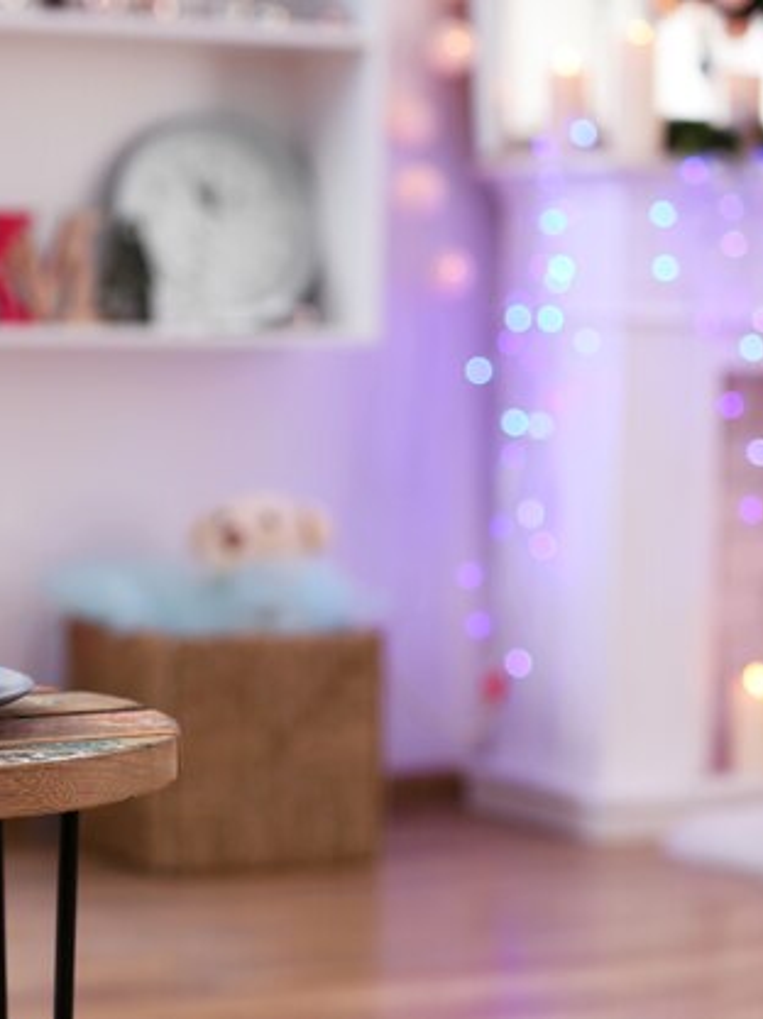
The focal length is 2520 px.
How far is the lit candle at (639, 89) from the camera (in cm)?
386.5
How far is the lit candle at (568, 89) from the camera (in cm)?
390.4
